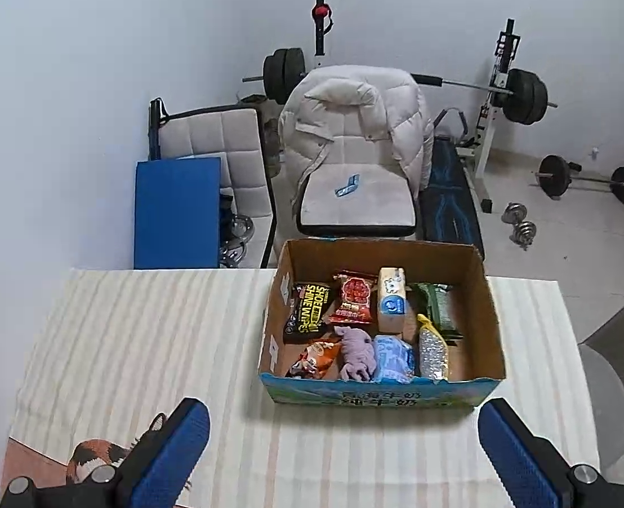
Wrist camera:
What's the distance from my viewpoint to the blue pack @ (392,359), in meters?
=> 0.485
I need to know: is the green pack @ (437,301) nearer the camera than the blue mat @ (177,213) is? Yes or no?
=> yes
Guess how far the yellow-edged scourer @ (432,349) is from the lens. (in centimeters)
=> 48.4
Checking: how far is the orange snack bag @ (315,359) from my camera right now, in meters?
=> 0.491
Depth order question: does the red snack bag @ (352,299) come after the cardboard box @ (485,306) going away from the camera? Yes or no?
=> yes
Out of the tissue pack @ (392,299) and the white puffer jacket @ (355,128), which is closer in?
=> tissue pack
